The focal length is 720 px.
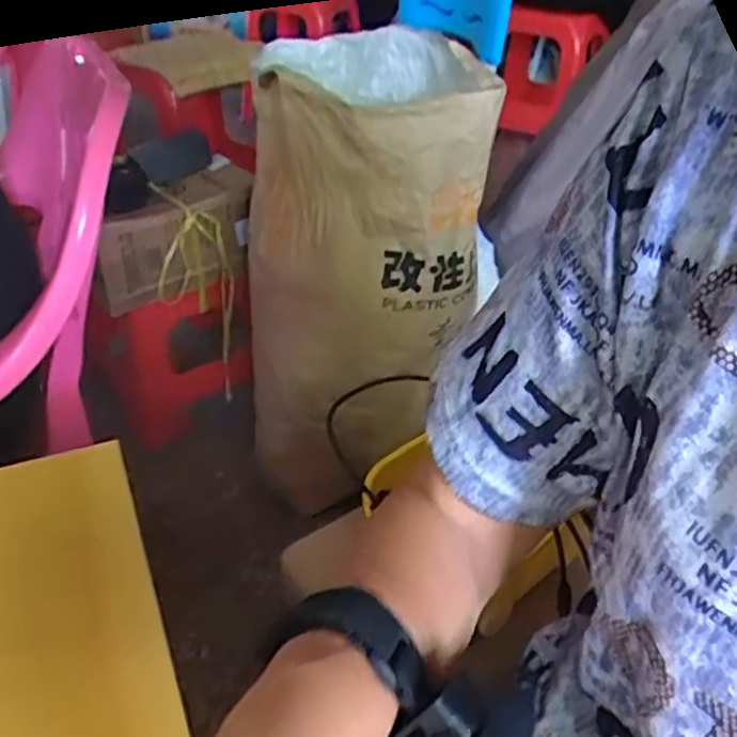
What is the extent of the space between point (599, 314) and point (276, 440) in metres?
0.86

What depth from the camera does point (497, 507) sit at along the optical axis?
0.32 m

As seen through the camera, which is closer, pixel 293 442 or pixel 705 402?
pixel 705 402

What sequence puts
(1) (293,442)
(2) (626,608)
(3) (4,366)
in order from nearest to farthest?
(2) (626,608)
(3) (4,366)
(1) (293,442)

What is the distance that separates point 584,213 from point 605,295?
0.04 meters

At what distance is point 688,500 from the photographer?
21.8 cm

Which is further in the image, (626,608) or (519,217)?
(519,217)

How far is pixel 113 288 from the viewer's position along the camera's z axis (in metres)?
1.09

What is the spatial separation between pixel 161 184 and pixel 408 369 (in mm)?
526

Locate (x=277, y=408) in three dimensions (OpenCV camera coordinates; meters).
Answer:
(-0.134, 0.059, 1.055)

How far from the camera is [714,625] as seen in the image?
0.21 meters

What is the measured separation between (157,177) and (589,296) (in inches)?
41.21

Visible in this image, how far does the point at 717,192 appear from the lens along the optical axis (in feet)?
0.74

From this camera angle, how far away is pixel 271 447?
1.08 m

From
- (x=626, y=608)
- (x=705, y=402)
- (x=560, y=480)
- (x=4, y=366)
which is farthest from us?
(x=4, y=366)

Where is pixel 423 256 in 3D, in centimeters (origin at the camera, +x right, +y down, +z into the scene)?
(7.0, -14.2, 91.1)

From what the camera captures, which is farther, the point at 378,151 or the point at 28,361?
the point at 378,151

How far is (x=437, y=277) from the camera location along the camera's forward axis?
0.92 meters

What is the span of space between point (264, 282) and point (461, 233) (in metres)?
0.28

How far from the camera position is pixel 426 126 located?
84.3cm

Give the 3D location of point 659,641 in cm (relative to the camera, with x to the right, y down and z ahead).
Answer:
(9.4, 8.8, 23.1)

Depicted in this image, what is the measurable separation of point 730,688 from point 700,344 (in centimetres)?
10.6

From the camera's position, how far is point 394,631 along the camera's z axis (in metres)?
0.26
